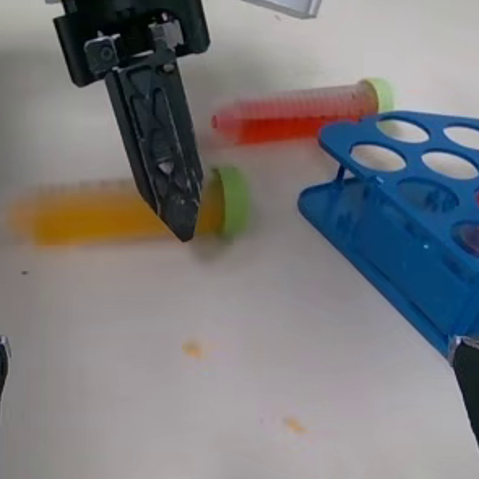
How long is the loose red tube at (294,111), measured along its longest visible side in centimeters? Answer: 11.1 centimeters
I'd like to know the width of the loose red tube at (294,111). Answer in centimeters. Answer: 2.7 centimeters
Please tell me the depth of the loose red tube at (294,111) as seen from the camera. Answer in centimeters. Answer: 37.1 centimeters
